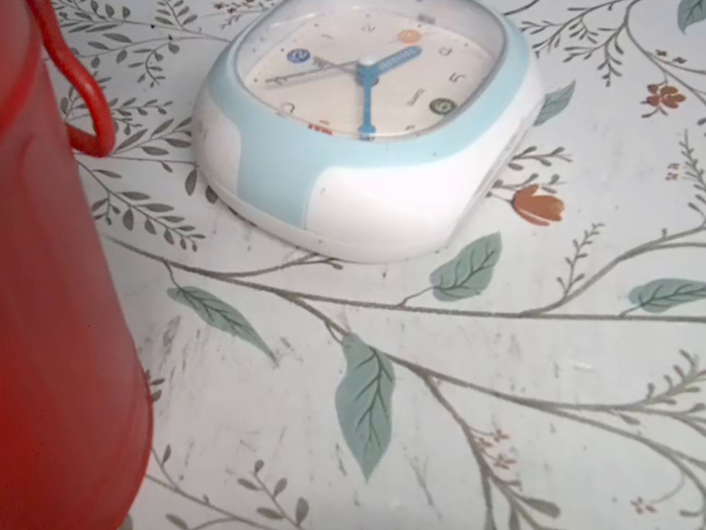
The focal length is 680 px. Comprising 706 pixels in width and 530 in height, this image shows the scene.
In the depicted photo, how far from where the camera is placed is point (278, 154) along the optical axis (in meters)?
0.189

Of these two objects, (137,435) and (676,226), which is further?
(676,226)

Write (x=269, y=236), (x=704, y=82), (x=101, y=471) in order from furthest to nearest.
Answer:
(x=704, y=82) > (x=269, y=236) > (x=101, y=471)

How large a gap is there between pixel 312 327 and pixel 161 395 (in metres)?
0.046

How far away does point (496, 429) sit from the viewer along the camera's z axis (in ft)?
0.572

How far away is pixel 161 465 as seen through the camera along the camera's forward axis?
0.532 ft

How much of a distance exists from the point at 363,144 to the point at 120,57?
144mm

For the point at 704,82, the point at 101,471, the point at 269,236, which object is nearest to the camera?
the point at 101,471

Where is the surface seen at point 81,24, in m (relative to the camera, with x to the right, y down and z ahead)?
(-0.121, -0.099, 0.295)

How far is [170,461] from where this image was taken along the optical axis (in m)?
0.163

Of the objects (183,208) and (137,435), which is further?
(183,208)

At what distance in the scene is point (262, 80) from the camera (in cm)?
21.2

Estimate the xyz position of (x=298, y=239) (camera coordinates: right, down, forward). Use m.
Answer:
(-0.017, -0.006, 0.199)

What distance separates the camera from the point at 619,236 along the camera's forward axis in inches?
8.65

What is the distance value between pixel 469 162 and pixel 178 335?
9.1 cm

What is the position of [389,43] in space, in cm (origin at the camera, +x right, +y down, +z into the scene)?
(0.9, -6.4, 22.2)

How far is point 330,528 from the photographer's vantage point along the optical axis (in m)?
0.155

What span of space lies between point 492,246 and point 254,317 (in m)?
0.075

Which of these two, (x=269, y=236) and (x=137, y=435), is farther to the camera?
(x=269, y=236)

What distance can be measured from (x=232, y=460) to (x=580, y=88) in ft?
0.603

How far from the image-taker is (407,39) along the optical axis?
0.731ft

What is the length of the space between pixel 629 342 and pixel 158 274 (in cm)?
13.4

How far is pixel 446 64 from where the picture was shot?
214 millimetres
